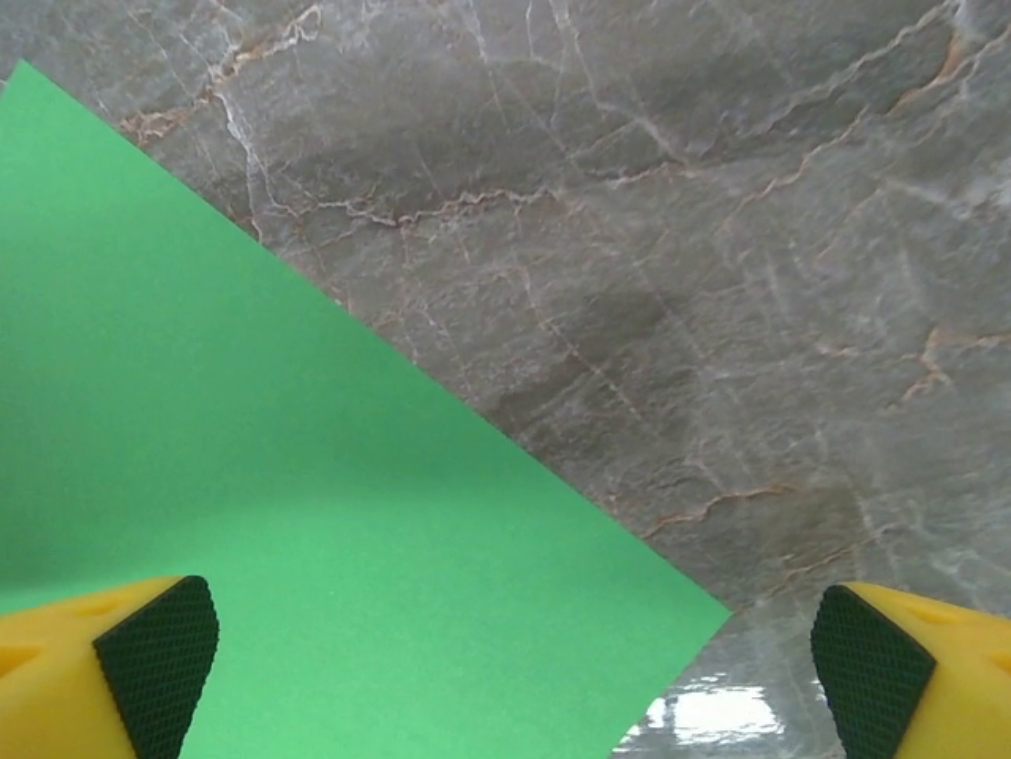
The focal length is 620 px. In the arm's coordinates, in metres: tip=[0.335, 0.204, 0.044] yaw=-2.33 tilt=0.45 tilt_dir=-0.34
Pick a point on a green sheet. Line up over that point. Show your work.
Green sheet: at (427, 600)
Spot straight below the gripper: (542, 547)
Error right in the image ≈ -0.024 m
Error up in the image ≈ -0.012 m
Image right, in the arm's axes = (cos(yaw), sin(yaw)) = (cos(-2.33), sin(-2.33)) = (-0.688, -0.725)
Image up, in the arm's axes = (-sin(yaw), cos(yaw)) = (0.725, -0.688)
Move = error right × image right + error up × image up = -0.024 × (-0.688, -0.725) + (-0.012) × (0.725, -0.688) = (0.008, 0.026) m
Target = tip + move = (0.335, 0.204) + (0.008, 0.026) = (0.343, 0.230) m
Distance to move = √(0.008² + 0.026²) = 0.027 m
Lined up to begin with (within 0.02 m)? 0.027 ≥ 0.02, so no
